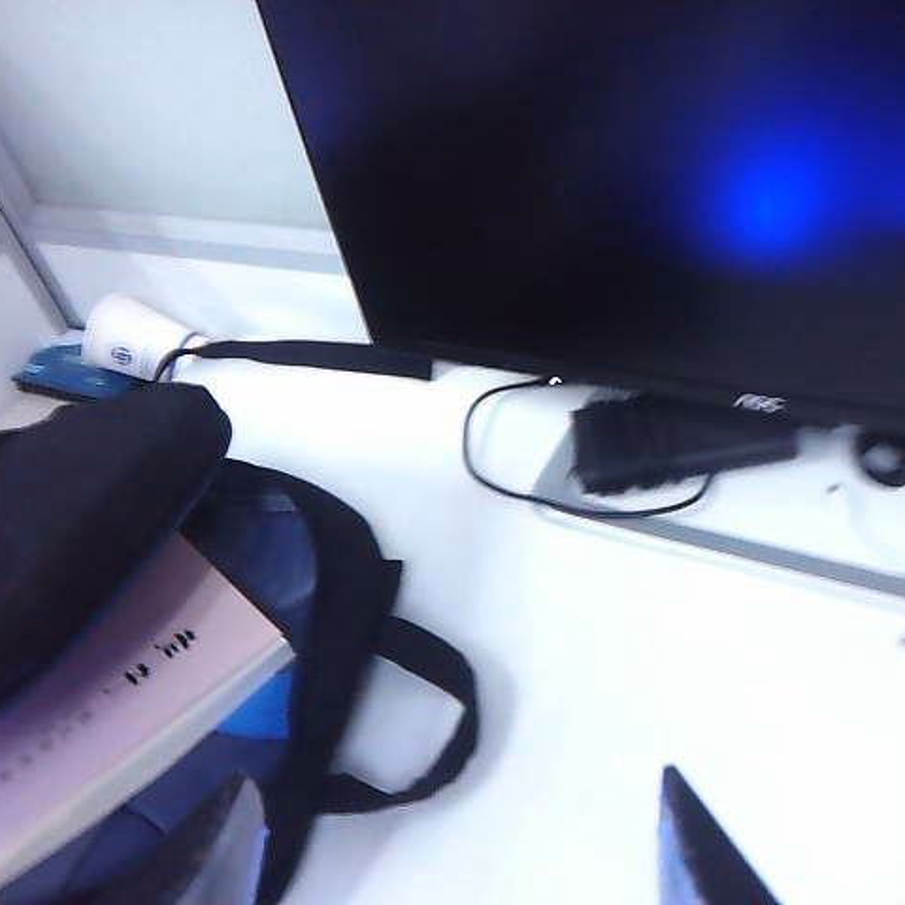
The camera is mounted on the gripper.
The lateral offset of the strap at (410, 645) from the gripper fingertips is 7.3 centimetres to the left.
To line up with the book at (180, 651), the gripper must shift left.
The approach depth from the fingertips to the book at (180, 651) is about 28.2 centimetres.
To be level with the strap at (410, 645), the gripper must still advance 29.0 centimetres.
